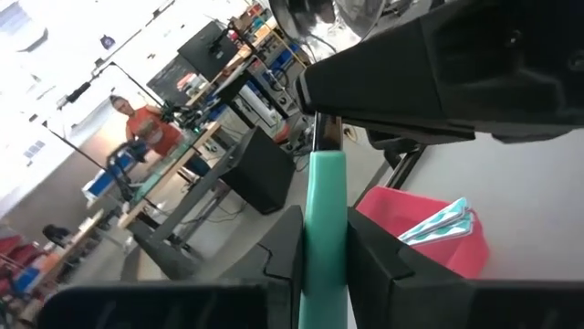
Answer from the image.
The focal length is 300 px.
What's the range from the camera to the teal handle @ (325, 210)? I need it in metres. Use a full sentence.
The camera is separated from the teal handle @ (325, 210) by 0.089 metres.

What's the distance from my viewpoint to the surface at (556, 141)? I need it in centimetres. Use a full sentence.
The surface at (556, 141) lies at roughly 40.6 centimetres from the camera.

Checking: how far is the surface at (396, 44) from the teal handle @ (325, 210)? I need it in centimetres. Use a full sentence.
The segment joining the surface at (396, 44) and the teal handle @ (325, 210) has a length of 5.2 centimetres.

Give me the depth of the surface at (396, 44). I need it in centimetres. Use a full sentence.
The depth of the surface at (396, 44) is 8.4 centimetres.

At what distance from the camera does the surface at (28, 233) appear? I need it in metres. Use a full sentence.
The z-distance from the camera to the surface at (28, 233) is 4.063 metres.

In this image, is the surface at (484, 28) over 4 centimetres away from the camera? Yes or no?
yes

